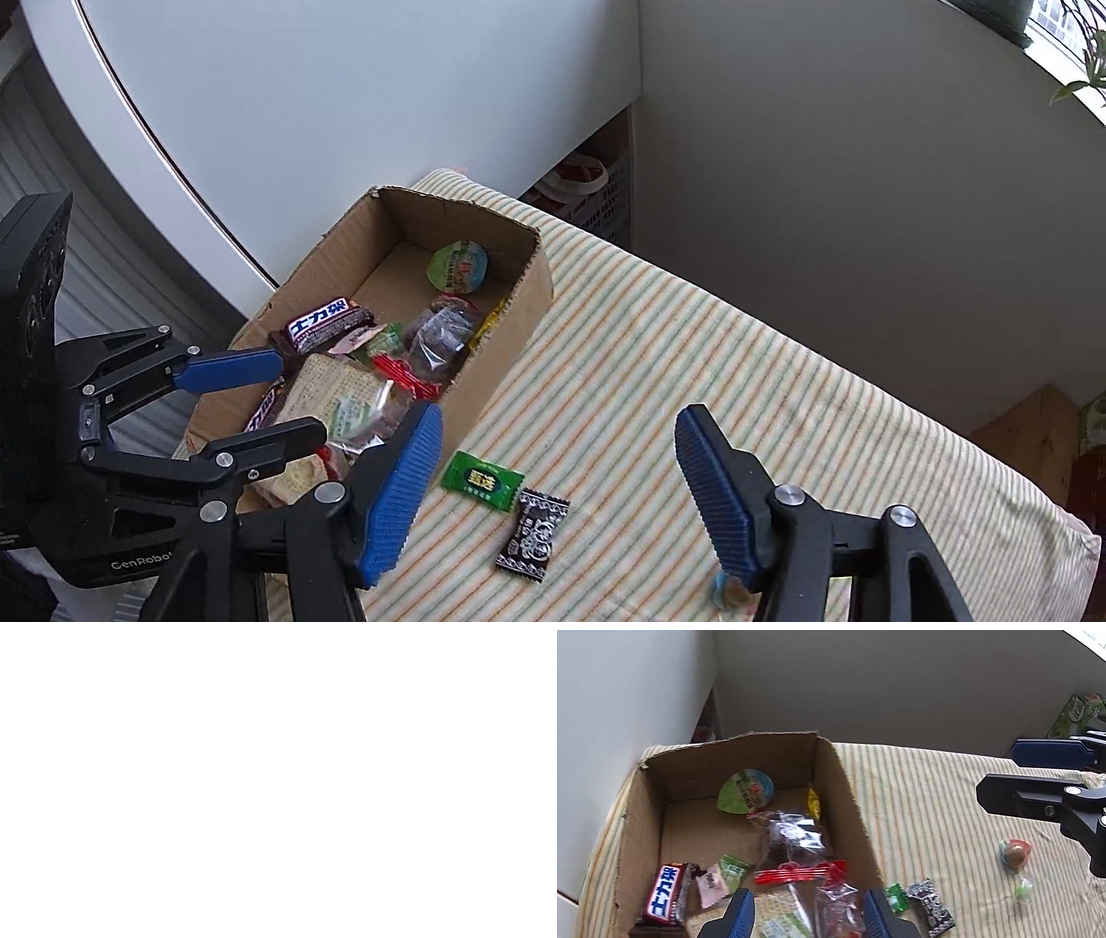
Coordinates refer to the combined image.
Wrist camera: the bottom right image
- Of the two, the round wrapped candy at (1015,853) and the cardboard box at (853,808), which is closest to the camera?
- the cardboard box
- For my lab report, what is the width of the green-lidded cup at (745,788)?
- 0.048m
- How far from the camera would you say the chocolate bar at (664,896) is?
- 0.178m
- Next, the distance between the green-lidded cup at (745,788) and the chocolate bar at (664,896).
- 0.114m
